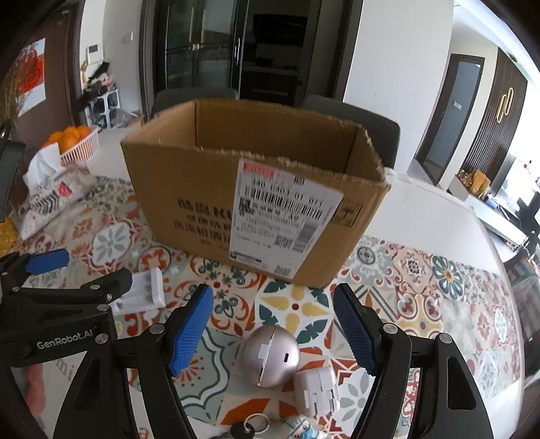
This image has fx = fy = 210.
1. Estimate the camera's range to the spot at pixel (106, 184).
33.5 cm.
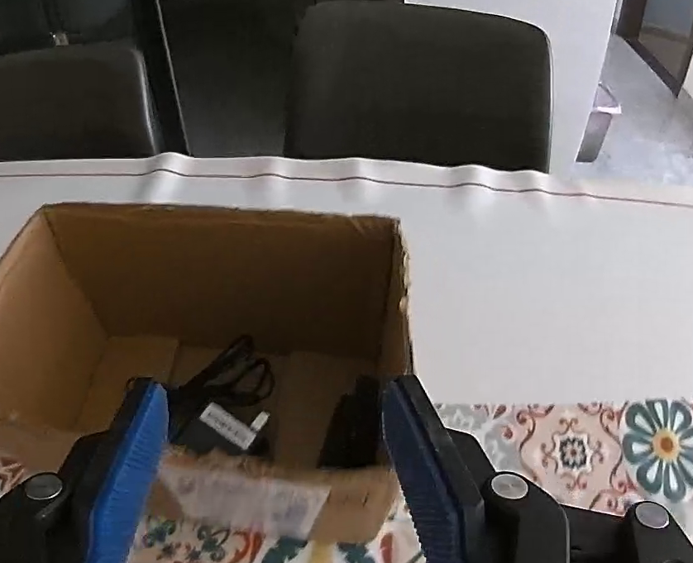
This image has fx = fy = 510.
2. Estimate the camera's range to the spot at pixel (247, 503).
22.6 cm.
